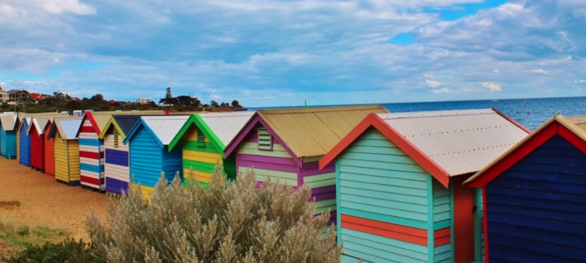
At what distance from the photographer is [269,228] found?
5.55m

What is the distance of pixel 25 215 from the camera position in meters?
20.1

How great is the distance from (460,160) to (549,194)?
275 cm

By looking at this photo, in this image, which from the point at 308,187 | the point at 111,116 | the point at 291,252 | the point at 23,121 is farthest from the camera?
the point at 23,121

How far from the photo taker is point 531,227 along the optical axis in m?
8.20

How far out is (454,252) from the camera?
35.3ft

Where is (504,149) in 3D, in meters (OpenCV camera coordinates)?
(5.16, 0.43, 12.20)

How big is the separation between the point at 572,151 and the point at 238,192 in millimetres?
5181

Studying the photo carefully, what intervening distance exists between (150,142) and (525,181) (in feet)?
49.6

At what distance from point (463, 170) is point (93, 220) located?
7069 mm

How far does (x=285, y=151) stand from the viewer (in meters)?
13.7

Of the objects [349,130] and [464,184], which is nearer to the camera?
[464,184]

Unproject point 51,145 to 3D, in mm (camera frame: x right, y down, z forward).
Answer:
(-14826, 880, 31237)

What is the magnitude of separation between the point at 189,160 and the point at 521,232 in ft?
41.9

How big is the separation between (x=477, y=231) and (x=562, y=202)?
3667 millimetres

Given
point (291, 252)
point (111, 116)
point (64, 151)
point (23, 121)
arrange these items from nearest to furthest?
point (291, 252) < point (111, 116) < point (64, 151) < point (23, 121)

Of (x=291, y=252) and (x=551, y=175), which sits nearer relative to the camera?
(x=291, y=252)

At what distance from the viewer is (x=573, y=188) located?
7725 mm

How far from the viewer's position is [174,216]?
19.4 feet

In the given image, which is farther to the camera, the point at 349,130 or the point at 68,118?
the point at 68,118

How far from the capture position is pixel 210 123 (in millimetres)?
17201

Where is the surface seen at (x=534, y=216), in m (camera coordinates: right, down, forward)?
(3.93, 1.39, 8.16)

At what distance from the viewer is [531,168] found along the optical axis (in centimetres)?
818
